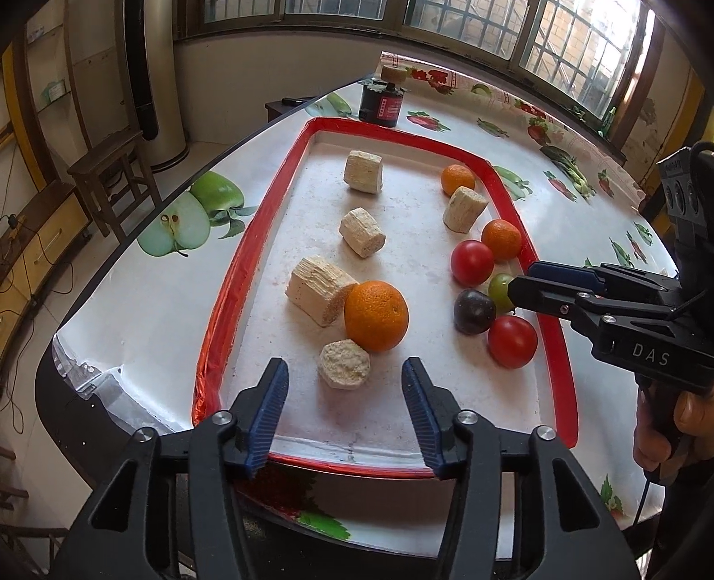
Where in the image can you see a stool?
[107,155]

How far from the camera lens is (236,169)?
206mm

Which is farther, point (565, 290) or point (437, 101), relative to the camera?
point (437, 101)

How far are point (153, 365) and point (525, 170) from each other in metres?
0.523

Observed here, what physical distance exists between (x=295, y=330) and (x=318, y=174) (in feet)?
0.510

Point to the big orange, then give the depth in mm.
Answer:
[376,315], 127 mm

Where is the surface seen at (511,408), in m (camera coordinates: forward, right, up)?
(0.144, 0.098, -0.074)

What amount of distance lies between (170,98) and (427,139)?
5.987 ft

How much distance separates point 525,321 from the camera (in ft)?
0.493

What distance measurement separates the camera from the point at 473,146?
1.215 ft

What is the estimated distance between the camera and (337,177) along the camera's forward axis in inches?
9.43

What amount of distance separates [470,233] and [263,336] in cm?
19.0

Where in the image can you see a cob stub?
(345, 364)

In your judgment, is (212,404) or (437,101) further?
(437,101)

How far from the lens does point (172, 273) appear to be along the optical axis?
0.152 metres

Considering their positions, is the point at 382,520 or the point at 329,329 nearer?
the point at 382,520

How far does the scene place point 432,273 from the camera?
0.193 meters

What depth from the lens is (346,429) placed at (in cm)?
12.5

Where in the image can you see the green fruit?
(499, 291)

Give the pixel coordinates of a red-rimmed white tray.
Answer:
(232,285)

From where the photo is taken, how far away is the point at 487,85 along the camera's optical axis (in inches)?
16.70

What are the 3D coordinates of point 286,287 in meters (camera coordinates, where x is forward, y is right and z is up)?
(0.165, -0.043, 0.002)
